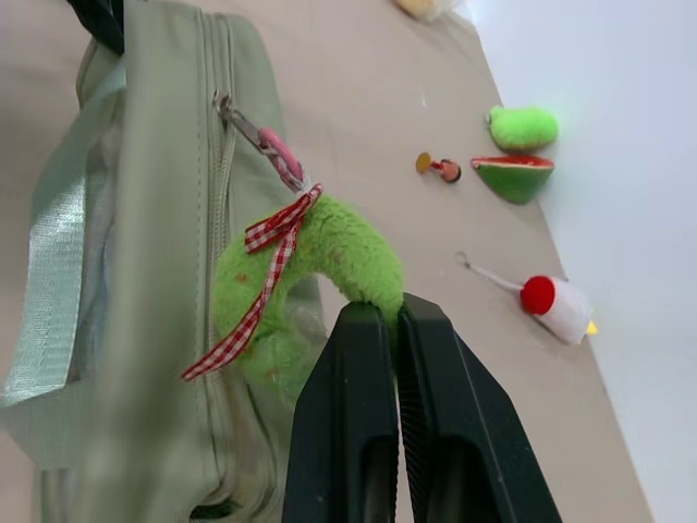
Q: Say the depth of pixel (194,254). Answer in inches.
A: Around 5.0 inches.
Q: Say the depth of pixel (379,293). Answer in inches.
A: Around 3.4 inches.
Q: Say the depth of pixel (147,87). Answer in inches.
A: Around 5.4 inches.
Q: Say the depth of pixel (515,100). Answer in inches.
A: Around 29.3 inches.
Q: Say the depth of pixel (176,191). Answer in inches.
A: Around 5.1 inches.
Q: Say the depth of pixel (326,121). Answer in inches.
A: Around 18.2 inches.
